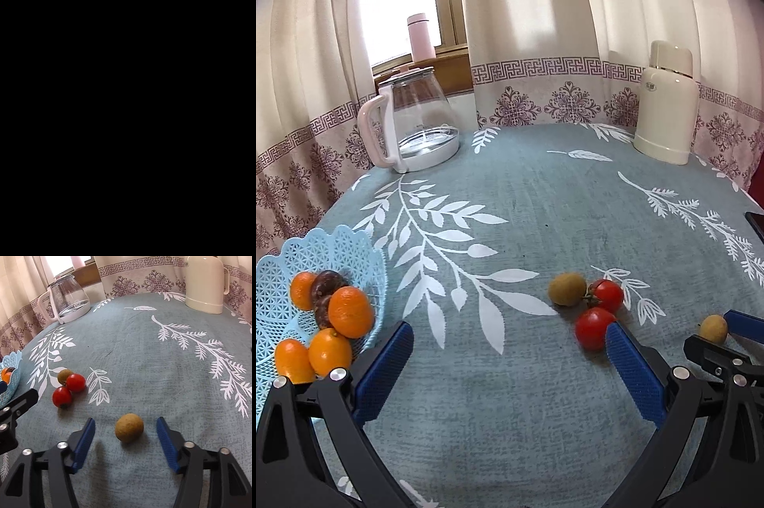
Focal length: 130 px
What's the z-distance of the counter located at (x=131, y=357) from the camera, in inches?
7.7
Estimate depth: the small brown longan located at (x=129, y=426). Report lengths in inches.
4.3
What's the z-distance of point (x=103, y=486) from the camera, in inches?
3.4
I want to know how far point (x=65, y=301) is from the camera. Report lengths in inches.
15.7
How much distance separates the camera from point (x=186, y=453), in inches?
2.6
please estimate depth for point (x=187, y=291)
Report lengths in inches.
11.2
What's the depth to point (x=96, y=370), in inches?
7.7
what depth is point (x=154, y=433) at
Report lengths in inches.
4.6
